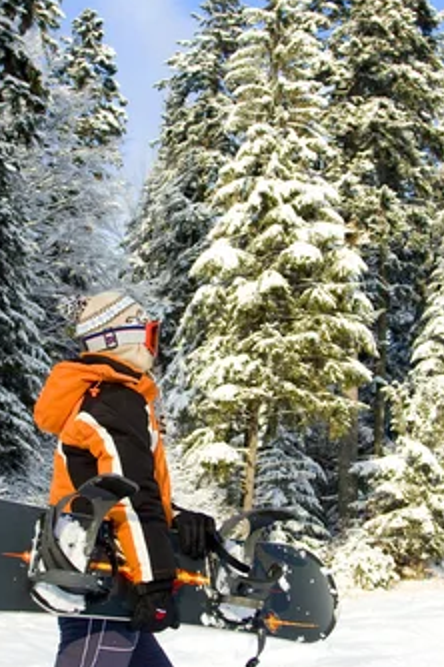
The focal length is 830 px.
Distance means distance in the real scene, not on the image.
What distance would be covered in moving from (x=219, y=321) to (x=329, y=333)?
2.21 m

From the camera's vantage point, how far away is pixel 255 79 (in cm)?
1706

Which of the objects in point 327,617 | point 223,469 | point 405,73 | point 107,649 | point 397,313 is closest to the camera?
point 107,649

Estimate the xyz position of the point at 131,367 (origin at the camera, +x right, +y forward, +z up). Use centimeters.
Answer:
(-37, 334, -14)

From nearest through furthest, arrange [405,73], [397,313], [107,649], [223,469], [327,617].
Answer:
[107,649]
[327,617]
[223,469]
[405,73]
[397,313]

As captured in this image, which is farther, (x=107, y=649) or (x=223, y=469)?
(x=223, y=469)

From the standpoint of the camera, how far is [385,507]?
1757 centimetres

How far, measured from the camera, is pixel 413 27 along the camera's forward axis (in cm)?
1993

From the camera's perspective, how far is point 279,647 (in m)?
8.04

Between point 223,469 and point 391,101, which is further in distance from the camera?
point 391,101

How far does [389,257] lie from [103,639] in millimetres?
17813

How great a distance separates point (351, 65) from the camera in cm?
1987

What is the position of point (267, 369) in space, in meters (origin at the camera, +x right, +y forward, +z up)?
(0.83, 15.42, -0.67)

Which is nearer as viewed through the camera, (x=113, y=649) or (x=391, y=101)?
(x=113, y=649)

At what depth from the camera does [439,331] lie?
1753 centimetres

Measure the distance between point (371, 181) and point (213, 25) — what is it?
34.1 feet

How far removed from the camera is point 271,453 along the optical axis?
19.5m

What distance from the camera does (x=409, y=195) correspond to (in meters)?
21.3

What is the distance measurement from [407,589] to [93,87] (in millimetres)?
18947

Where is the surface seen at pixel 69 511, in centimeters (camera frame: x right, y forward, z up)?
(-60, 326, -70)

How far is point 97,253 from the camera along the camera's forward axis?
22519mm

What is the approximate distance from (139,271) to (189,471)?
11868 mm

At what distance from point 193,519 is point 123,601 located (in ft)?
1.87
